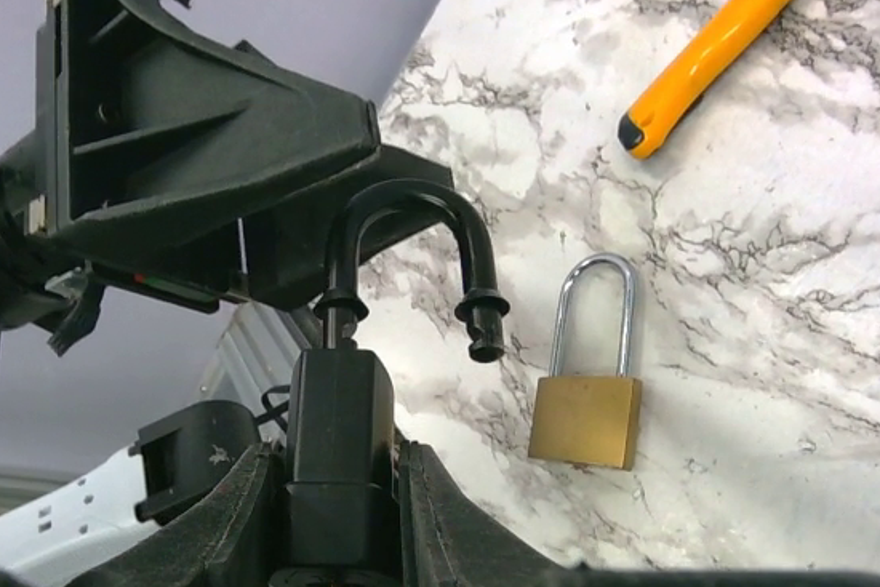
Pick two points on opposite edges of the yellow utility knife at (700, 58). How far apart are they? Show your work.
Actual size ~ 2.1 cm
Edges: (687, 46), (718, 74)
Size in pixels = sqrt((718 - 687)**2 + (74 - 46)**2) = 42 px
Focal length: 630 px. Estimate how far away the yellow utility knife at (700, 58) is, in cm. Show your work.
Distance from the camera = focal length * actual size / size in pixels = 630 * 2.1 / 42 = 31.5 cm
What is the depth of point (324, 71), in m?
0.564
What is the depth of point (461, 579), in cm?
7.2
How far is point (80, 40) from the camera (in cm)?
16.8
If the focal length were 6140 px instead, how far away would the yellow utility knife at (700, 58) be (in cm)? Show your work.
Distance from the camera = focal length * actual size / size in pixels = 6140 * 2.1 / 42 = 307.0 cm
